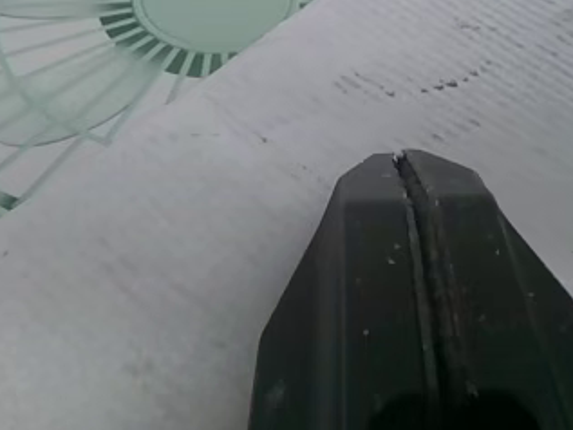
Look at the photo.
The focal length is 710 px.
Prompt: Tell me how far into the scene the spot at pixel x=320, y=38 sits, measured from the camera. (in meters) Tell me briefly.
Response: From where the picture was taken, the spot at pixel x=320, y=38 is about 0.122 meters away.

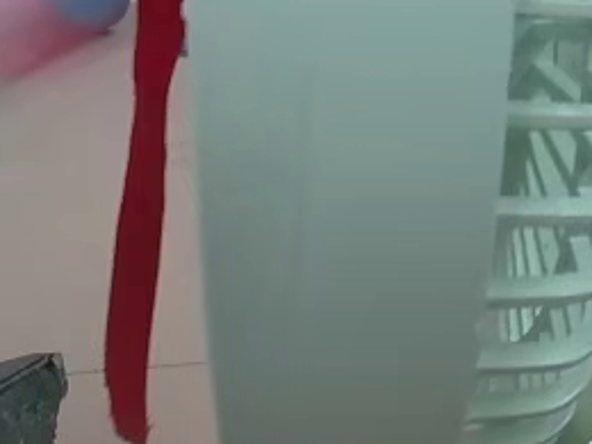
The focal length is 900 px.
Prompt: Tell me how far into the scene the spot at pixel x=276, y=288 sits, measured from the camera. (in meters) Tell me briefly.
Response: From where the picture was taken, the spot at pixel x=276, y=288 is about 0.071 meters away.

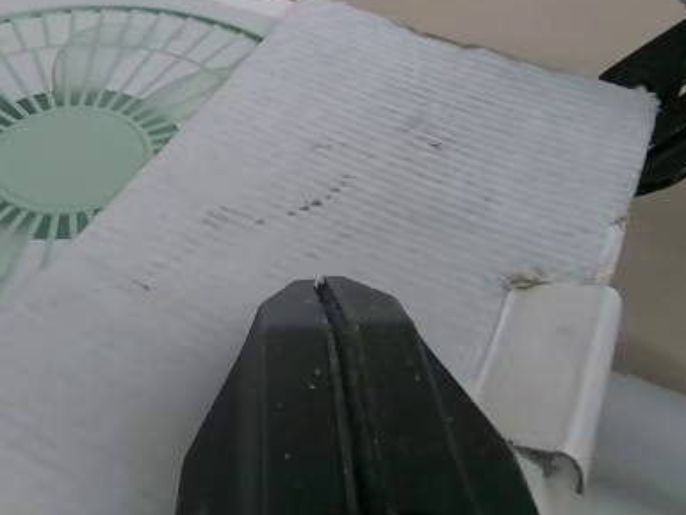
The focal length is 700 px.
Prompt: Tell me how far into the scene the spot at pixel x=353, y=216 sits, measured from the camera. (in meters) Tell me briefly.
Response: From where the picture was taken, the spot at pixel x=353, y=216 is about 0.120 meters away.

